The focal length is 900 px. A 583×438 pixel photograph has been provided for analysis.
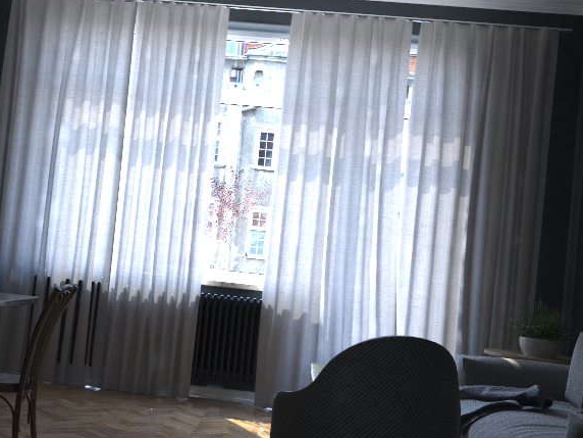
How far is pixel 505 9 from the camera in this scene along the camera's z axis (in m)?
6.56

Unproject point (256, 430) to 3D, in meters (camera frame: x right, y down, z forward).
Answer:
(-0.21, 1.26, 5.39)

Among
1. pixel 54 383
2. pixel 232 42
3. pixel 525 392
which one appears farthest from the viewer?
pixel 232 42

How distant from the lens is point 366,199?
628 cm

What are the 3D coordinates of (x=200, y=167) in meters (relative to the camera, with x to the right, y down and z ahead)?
(-0.64, -0.36, 6.30)

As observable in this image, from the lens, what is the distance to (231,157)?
265 inches

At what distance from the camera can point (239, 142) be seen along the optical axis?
6737 mm

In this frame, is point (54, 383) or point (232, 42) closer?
point (54, 383)

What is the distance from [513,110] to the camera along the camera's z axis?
6344 mm

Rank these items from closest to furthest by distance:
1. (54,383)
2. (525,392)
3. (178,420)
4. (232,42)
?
(525,392) < (178,420) < (54,383) < (232,42)

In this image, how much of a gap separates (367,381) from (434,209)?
362 centimetres

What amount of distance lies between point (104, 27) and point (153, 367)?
8.02 ft

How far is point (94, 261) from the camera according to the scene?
634cm

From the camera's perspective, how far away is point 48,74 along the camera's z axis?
6.37 meters

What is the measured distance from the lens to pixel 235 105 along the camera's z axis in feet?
22.2

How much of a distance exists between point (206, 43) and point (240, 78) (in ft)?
1.52

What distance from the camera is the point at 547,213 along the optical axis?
21.3 feet

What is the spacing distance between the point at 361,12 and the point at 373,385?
168 inches

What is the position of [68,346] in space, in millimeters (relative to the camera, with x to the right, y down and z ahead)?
(-1574, 902, 6282)

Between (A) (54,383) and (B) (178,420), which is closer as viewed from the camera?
(B) (178,420)

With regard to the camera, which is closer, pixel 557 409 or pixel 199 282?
pixel 557 409

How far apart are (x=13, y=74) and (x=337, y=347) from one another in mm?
3015

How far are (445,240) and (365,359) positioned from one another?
360 cm
